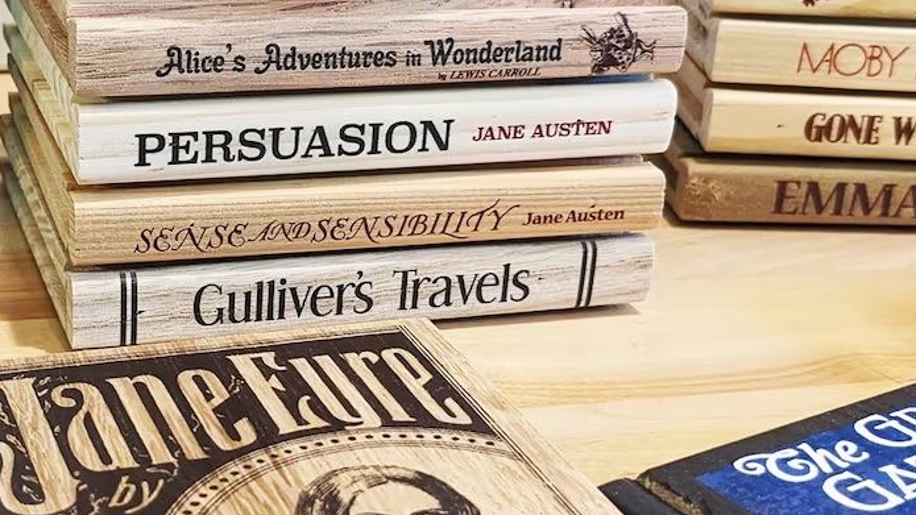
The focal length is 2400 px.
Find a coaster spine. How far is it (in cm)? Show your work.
Pixel: (330, 206)
Endpoints: (48, 211), (657, 206)
Span in pixels = √((657 − 48)² + (211 − 206)²) = 609 px
True span ≈ 10.3 cm
Depth = focal length × true span / span in pixels = 2400 × 10.3 / 609 = 40.6 cm
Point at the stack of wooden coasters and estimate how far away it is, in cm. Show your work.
Pixel: (327, 132)
Endpoints: (1, 125), (667, 138)
Span in pixels = √((667 − 1)² + (138 − 125)²) = 666 px
True span ≈ 11.3 cm
Depth = focal length × true span / span in pixels = 2400 × 11.3 / 666 = 40.7 cm
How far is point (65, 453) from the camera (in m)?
0.343
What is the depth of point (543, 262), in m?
0.425
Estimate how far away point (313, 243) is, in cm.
40.8
